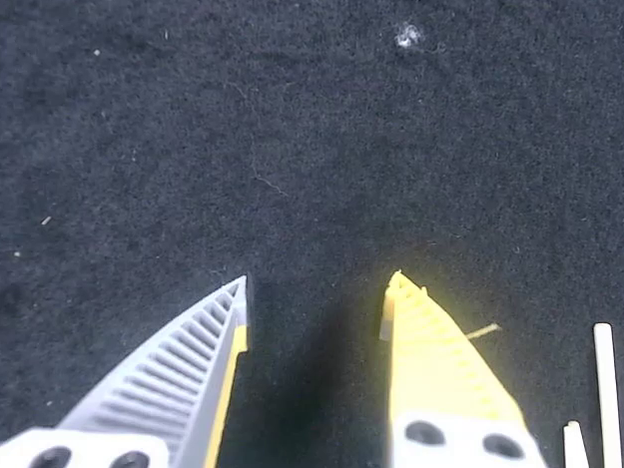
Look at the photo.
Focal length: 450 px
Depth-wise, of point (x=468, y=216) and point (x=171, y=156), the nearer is point (x=171, y=156).
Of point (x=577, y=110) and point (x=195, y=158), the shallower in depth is point (x=195, y=158).
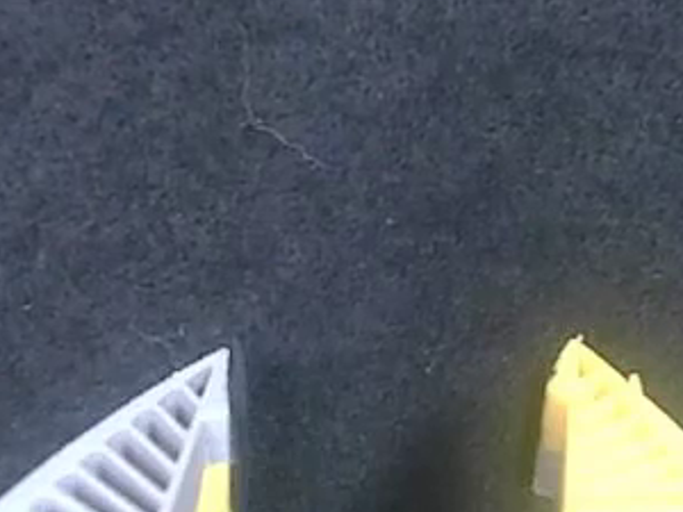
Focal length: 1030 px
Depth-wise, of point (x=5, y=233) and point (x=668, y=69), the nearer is point (x=5, y=233).
